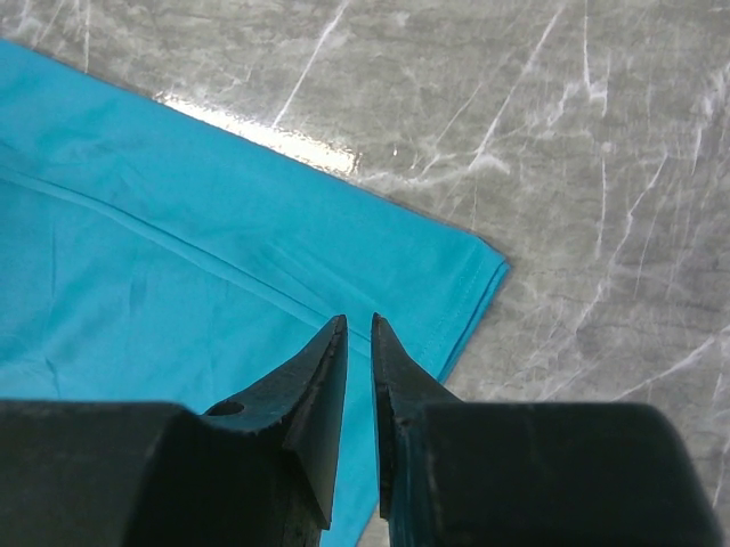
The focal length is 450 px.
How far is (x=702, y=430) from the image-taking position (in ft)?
0.873

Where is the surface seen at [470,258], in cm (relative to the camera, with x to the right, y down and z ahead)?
(5.9, -0.8, 27.2)

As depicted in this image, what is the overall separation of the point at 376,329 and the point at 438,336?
160 millimetres

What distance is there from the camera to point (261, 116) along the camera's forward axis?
0.286 m

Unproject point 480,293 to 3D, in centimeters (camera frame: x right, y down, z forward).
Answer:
(6.4, 1.3, 26.8)

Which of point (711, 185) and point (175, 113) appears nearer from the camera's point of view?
point (711, 185)

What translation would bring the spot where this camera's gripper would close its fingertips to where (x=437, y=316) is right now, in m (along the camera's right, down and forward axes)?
(0.045, 0.010, 0.133)

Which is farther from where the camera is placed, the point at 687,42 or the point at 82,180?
the point at 82,180

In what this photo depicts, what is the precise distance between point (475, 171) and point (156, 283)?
0.228 meters

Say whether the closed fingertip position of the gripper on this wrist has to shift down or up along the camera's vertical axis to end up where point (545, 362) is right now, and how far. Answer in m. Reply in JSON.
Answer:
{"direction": "down", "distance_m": 0.038}

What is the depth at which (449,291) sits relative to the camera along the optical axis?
278 mm

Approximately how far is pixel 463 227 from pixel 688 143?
130mm

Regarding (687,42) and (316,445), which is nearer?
(316,445)

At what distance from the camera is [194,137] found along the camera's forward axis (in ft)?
0.966

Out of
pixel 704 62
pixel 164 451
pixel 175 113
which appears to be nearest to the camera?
pixel 164 451

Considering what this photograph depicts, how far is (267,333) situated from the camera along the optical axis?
1.003ft

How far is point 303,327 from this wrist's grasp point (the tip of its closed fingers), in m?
0.158

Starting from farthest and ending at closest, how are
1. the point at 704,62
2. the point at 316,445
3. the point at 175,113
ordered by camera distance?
the point at 175,113, the point at 704,62, the point at 316,445

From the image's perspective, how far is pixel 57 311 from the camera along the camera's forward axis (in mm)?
333

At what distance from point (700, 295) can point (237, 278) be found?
28.4cm

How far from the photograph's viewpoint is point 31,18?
304mm

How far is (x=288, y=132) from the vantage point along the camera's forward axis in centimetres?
28.4

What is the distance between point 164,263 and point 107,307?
0.193 feet

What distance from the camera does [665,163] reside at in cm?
24.9

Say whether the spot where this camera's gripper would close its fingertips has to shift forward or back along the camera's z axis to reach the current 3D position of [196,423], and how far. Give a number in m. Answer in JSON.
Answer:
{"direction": "back", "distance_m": 0.110}

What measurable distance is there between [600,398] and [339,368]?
8.48 inches

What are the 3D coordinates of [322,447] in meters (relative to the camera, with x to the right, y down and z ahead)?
(-0.011, 0.037, 0.093)
